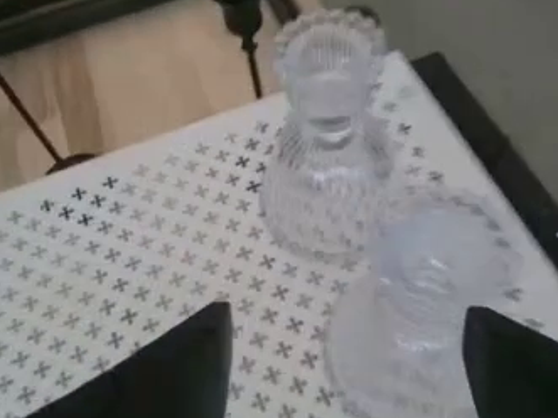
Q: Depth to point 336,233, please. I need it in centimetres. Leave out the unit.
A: 24.0
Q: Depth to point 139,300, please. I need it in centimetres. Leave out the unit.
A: 23.7
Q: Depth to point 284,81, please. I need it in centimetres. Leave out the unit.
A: 18.9
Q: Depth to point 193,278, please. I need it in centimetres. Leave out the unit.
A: 24.0
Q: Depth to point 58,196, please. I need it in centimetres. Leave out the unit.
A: 27.0
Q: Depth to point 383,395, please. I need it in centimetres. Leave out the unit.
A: 20.5
